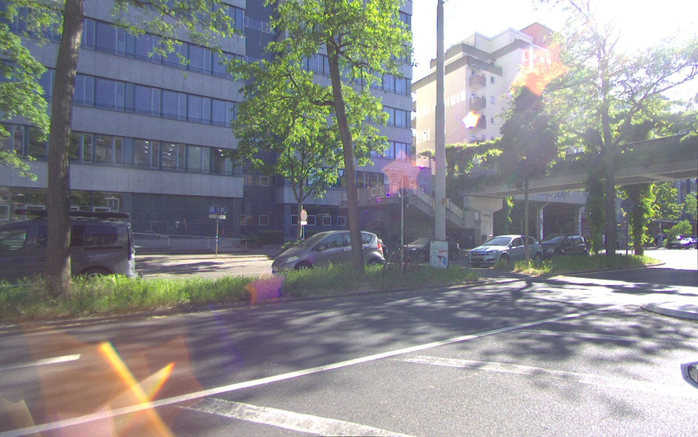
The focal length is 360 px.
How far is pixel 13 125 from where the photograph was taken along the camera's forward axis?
76.0 ft

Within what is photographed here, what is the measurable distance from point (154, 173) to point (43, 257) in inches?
857

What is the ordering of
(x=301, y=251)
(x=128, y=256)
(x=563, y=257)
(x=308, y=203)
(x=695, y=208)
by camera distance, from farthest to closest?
(x=695, y=208) > (x=308, y=203) > (x=563, y=257) > (x=301, y=251) > (x=128, y=256)

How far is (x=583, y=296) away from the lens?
26.4ft

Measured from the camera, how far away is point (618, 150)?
20067mm

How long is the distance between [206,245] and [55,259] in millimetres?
18283

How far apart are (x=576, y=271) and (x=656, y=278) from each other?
8.57 ft

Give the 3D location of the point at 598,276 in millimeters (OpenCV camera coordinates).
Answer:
(8296, 1794, 12011)

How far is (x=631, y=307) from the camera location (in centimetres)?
684

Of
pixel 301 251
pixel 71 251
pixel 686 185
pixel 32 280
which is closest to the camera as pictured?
pixel 32 280

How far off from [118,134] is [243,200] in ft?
39.8

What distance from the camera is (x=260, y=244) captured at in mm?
29743

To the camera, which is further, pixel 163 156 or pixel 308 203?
pixel 308 203

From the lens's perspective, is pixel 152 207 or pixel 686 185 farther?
pixel 686 185

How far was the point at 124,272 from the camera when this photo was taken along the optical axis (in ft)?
28.4

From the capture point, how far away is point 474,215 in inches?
1098

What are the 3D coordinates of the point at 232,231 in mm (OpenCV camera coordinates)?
(-9664, 772, 28987)

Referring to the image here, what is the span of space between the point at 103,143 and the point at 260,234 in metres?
13.9

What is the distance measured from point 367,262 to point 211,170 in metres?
21.8

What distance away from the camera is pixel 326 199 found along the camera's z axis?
37045mm

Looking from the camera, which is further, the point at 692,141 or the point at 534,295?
the point at 692,141

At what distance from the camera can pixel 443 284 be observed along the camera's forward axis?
33.6 ft

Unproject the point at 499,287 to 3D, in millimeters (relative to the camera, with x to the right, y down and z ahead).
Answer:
(4001, 1714, 9693)
